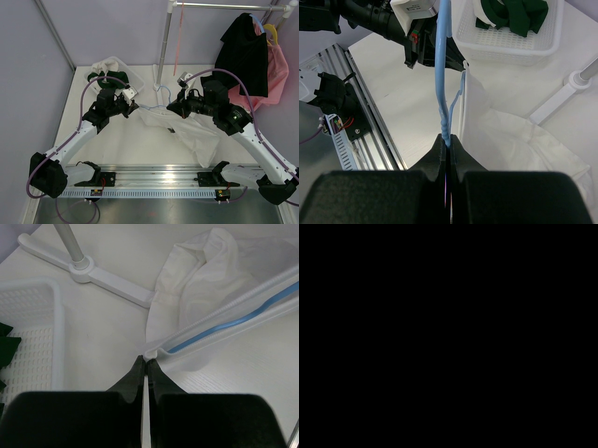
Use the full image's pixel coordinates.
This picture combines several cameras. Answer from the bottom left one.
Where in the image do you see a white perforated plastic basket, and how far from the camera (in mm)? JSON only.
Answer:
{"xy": [57, 336], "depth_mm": 259}

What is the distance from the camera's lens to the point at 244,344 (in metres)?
0.341

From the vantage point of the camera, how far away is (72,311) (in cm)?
38.7

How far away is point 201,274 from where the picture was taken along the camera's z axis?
38.0 cm

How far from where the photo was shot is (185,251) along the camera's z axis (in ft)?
1.344

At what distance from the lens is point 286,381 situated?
316 millimetres

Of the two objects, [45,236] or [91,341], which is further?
[45,236]

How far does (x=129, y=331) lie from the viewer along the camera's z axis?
365 mm

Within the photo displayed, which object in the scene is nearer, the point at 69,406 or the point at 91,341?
the point at 69,406

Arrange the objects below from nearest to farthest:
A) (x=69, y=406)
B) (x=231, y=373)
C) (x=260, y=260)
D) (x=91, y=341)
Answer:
1. (x=69, y=406)
2. (x=231, y=373)
3. (x=91, y=341)
4. (x=260, y=260)

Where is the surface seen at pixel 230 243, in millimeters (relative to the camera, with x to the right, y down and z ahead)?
(182, -214, 407)

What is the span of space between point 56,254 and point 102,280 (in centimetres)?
13.9

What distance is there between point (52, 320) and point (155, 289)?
0.719 feet

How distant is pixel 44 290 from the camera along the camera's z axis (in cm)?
30.3

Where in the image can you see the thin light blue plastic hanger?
[234, 321]

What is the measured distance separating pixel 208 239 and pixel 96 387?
395 millimetres

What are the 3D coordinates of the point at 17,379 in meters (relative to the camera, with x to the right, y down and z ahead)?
(-0.254, 0.080, 0.344)

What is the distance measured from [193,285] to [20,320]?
35.6 centimetres

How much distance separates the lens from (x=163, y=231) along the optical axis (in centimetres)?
43.4
